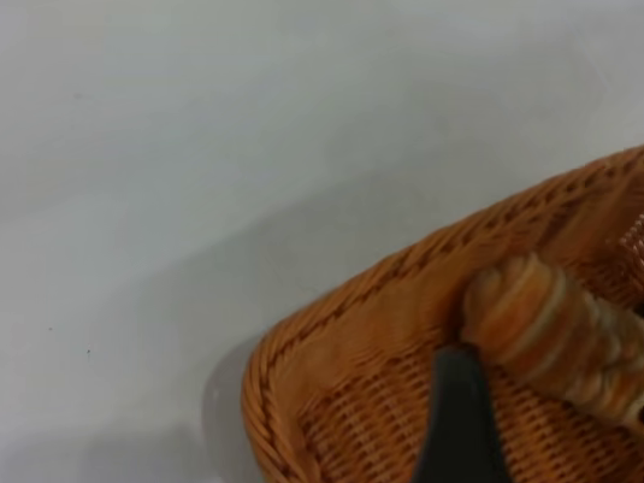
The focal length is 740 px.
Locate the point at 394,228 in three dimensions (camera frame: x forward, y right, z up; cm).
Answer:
(43.4, 4.3, 0.8)

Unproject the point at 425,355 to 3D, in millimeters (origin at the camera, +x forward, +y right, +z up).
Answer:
(402, 57, -63)

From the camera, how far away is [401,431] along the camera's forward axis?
0.384 metres

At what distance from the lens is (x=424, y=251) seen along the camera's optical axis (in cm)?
33.7

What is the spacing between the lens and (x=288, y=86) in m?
0.447

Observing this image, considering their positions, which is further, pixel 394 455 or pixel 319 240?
pixel 319 240

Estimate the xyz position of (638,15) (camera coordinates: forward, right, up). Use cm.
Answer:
(52.9, 22.8, 16.3)

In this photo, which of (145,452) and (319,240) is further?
(319,240)

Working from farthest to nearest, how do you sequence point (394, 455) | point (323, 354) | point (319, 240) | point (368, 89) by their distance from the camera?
point (368, 89)
point (319, 240)
point (394, 455)
point (323, 354)

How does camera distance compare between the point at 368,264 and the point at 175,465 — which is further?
the point at 368,264

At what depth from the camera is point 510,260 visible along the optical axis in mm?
372

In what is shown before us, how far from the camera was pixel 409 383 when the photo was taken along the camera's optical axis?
1.292 feet

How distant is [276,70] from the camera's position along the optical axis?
1.469ft

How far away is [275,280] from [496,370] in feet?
0.435

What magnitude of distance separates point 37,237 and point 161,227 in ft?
0.202

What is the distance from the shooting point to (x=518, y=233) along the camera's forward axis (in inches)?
14.39

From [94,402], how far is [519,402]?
22.4 centimetres

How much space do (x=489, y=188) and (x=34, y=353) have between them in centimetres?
27.5

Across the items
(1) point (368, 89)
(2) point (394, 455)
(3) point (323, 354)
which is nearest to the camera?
(3) point (323, 354)

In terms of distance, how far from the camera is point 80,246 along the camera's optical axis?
390 millimetres

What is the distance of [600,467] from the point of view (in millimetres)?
406

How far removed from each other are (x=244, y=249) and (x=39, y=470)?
14.7cm

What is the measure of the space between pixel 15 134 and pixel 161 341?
0.136 metres
